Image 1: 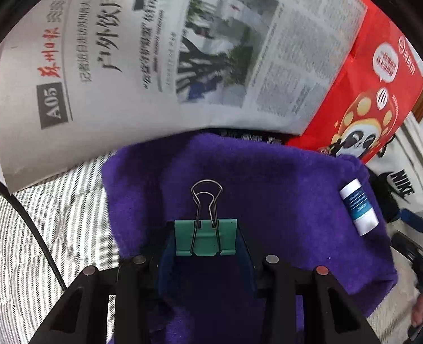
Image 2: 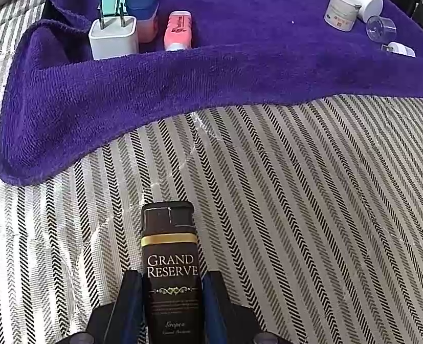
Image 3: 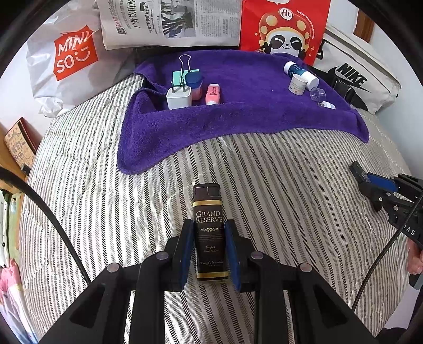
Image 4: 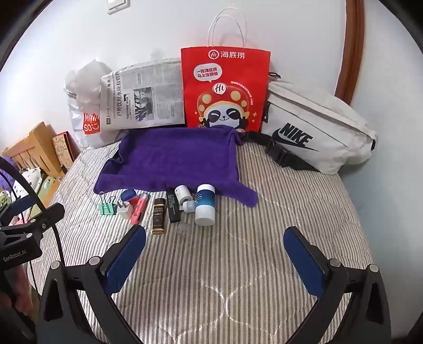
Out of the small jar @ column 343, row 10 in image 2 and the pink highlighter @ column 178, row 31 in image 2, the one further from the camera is the small jar.
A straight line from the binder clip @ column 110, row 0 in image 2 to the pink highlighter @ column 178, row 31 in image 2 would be 3.5 inches long.
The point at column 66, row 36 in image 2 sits 6.6 inches from the camera.
